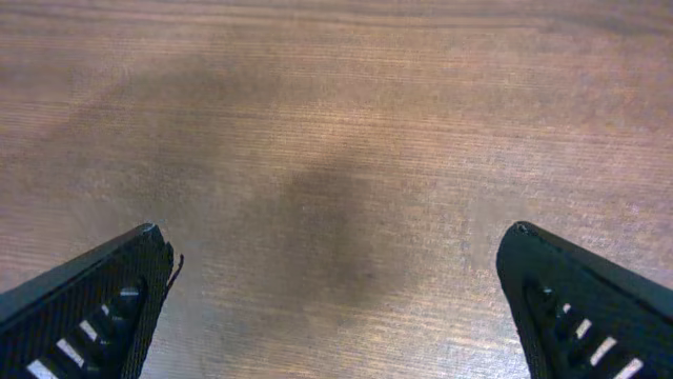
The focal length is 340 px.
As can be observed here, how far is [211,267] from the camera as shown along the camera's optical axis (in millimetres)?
177

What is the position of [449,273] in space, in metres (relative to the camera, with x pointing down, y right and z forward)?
(0.041, 0.056, 0.165)

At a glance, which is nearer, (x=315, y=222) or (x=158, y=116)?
(x=315, y=222)

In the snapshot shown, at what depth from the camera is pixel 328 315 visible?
0.16 metres

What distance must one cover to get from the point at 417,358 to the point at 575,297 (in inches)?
3.92

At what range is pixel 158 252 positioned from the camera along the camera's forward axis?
0.10m

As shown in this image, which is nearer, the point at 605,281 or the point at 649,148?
the point at 605,281

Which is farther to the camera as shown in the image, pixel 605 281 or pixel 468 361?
pixel 468 361

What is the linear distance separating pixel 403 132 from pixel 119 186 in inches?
6.57

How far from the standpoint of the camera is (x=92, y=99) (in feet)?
0.72

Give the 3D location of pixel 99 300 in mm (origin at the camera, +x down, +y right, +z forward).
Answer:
(24, -50, 73)

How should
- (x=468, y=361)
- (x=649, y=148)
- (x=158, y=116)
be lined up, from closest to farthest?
(x=468, y=361) < (x=649, y=148) < (x=158, y=116)

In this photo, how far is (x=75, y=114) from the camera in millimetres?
218

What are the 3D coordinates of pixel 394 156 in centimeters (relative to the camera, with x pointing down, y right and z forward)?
(-1.8, 3.4, 18.8)

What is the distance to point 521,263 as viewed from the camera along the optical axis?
9.0 centimetres

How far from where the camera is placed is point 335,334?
16.1 cm

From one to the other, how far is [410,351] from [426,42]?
0.17 meters

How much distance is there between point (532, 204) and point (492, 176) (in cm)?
2.4

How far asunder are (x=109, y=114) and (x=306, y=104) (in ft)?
0.42

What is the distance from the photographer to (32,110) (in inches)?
8.75

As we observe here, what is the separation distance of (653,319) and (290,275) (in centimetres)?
14.0

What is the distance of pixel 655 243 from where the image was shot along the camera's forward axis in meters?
0.16

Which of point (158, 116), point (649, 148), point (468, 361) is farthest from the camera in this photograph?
point (158, 116)
